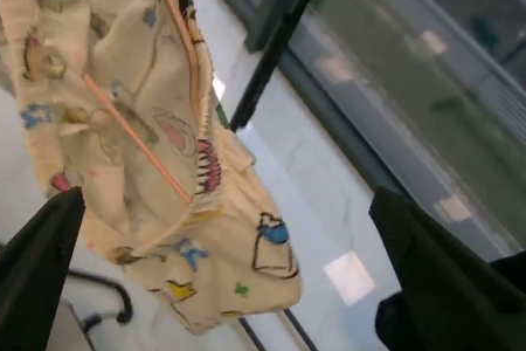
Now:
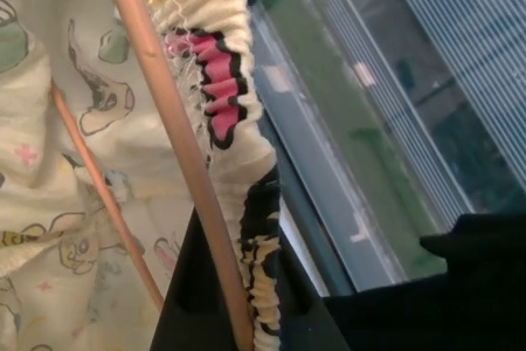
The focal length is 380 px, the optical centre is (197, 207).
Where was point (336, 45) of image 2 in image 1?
[395, 21]
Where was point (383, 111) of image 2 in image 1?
[463, 77]
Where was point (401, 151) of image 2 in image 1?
[493, 115]
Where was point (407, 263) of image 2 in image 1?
[524, 237]
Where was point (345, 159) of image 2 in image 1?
[427, 136]
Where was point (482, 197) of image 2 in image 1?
out of view
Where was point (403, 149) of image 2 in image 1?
[495, 112]
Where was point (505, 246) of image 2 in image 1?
out of view
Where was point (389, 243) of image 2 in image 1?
[498, 217]
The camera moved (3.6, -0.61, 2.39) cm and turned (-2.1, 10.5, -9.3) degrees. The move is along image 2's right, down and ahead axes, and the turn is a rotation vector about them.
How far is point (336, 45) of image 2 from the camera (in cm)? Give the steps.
Match in image 1: (395, 21)
Lens distortion: small
Without the rotation = (395, 21) rotated by (2.1, -10.5, 9.3) degrees = (342, 46)
Parallax in x = 342 - 336 = 6 px, too small to triangulate
Depth by eye: about 127.6 cm
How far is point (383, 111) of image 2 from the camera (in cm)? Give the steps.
Match in image 1: (463, 77)
Lens distortion: small
Without the rotation = (463, 77) rotated by (2.1, -10.5, 9.3) degrees = (389, 111)
Parallax in x = 389 - 383 = 6 px, too small to triangulate
Depth by eye: about 120.8 cm
